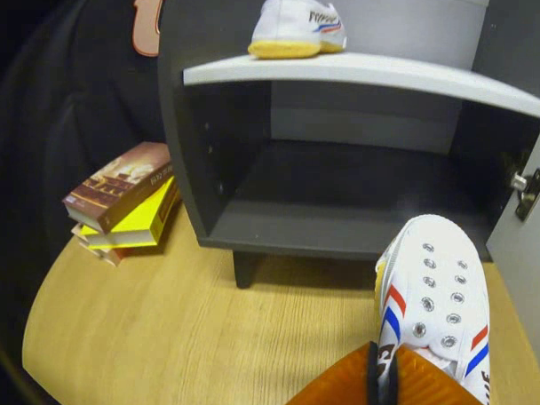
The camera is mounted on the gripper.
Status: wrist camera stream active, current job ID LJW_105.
[request] The shoe cabinet located at x=212, y=75 is how far from the camera in millimetres?
[reply] It's 239mm away.
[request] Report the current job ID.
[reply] The current job ID is LJW_105.
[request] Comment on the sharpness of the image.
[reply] The image is slightly soft, with fine details such as small lettering hard to read.
[request] What's the spatial distance between the spot at pixel x=448, y=138 and the tabletop located at x=163, y=340 in millimetres?
[reply] Approximately 634mm.
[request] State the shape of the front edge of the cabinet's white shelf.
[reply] Curved, bowing outward
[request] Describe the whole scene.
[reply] A dark cabinet with a white shelf and an open door stands on a light wood-grain surface, with one white shoe on the shelf and another at the orange gripper in front. A small stack of books sits to the left of the cabinet. Dark fabric fills the background on the left.
